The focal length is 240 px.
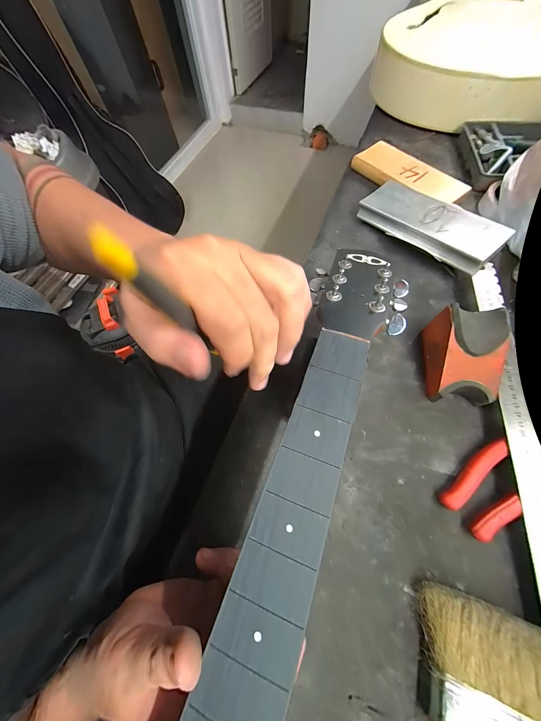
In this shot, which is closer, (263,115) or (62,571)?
(62,571)

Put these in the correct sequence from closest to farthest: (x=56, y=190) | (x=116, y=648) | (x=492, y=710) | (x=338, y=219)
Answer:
(x=116, y=648) → (x=492, y=710) → (x=56, y=190) → (x=338, y=219)

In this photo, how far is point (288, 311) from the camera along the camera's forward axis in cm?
14.9

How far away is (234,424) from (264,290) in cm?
20.1

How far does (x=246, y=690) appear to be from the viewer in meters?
0.126

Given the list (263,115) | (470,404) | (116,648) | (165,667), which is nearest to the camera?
(165,667)

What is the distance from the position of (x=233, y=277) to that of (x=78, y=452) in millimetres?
195

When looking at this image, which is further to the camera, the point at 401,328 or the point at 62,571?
the point at 401,328

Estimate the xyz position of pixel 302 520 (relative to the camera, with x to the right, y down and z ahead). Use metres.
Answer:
(0.021, 0.102, 0.156)

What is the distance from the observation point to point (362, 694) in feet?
0.668

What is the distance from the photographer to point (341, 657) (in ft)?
0.695

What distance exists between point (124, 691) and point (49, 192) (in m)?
0.402

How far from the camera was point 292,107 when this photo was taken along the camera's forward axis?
5.913ft

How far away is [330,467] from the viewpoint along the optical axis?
0.168 metres

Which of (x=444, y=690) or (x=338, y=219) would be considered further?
(x=338, y=219)

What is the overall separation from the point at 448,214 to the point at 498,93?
315 mm

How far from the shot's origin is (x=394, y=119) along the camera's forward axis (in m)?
0.532

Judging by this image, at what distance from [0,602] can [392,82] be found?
2.951 ft

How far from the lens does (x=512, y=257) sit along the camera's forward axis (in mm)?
369

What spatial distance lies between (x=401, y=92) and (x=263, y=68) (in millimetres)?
2267

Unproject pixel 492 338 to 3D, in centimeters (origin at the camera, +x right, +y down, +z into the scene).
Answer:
(23.6, -2.4, 26.1)

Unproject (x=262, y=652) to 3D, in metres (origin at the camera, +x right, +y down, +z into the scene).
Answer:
(-0.004, 0.157, 0.132)

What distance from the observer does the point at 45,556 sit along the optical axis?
0.158m
